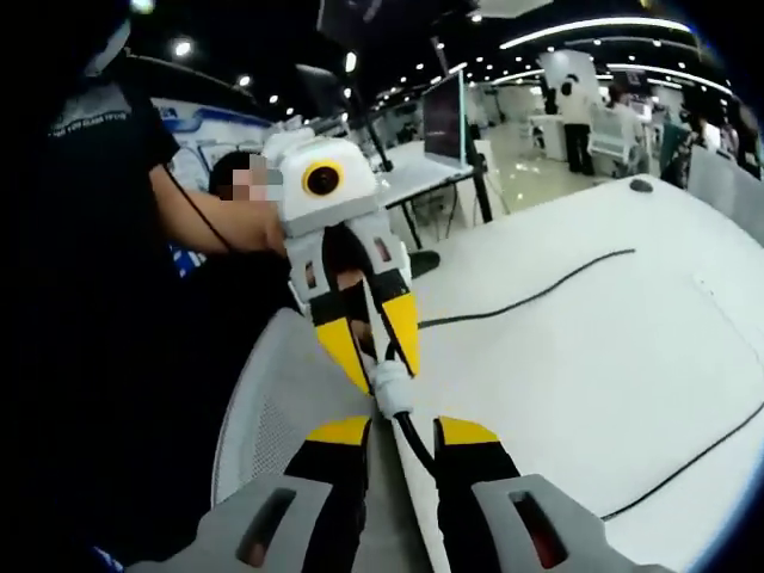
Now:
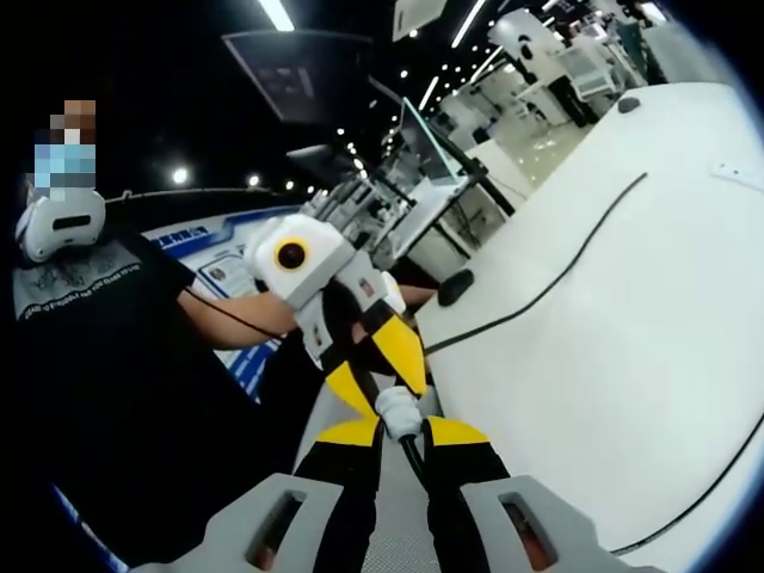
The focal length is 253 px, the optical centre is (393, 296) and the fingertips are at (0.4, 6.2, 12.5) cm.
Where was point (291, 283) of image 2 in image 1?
[305, 209]
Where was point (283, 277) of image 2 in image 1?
[301, 199]
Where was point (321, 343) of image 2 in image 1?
[314, 286]
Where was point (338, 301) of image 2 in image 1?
[343, 248]
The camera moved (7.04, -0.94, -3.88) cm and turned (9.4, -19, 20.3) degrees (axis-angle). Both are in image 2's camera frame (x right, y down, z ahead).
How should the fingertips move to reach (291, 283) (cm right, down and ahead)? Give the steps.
In image 1: (305, 209)
Lens distortion: small
With the camera's turn undone = (305, 209) rotated by (-9.4, 19, -20.3) degrees = (377, 275)
Disparity in x = 377 - 291 = 86 px
Pixels from centre = 377 - 393 = -16 px
Depth = (focal length * move right - pixels from centre * move ahead) / disparity = (253 * 7.04 - (-16) * (-3.88)) / 86 = (1781.12 - 62.08) / 86 = 1719.04 / 86 = 20.0 cm
Right of the camera ~ -8.5 cm
Down from the camera ~ -1.1 cm
From the fingertips = (right, down, depth) - fingertips = (-8.5, -1.1, 20.0) - (0.4, 6.2, 12.5) = (-8.9, -7.3, 7.5) cm
Would the fingertips close on that exact spot? no
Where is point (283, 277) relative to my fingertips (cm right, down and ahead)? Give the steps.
In image 1: (301, 199)
Lens distortion: small
With the camera's turn undone = (301, 199) rotated by (-9.4, 19, -20.3) degrees = (371, 268)
Disparity in x = 371 - 283 = 88 px
Pixels from centre = 371 - 393 = -22 px
Depth = (focal length * move right - pixels from centre * move ahead) / disparity = (253 * 7.04 - (-22) * (-3.88)) / 88 = (1781.12 - 85.36) / 88 = 1695.76 / 88 = 19.3 cm
Right of the camera ~ -9.0 cm
Down from the camera ~ -1.6 cm
From the fingertips = (right, down, depth) - fingertips = (-9.0, -1.6, 19.3) - (0.4, 6.2, 12.5) = (-9.4, -7.8, 6.8) cm
Would the fingertips close on that exact spot? no
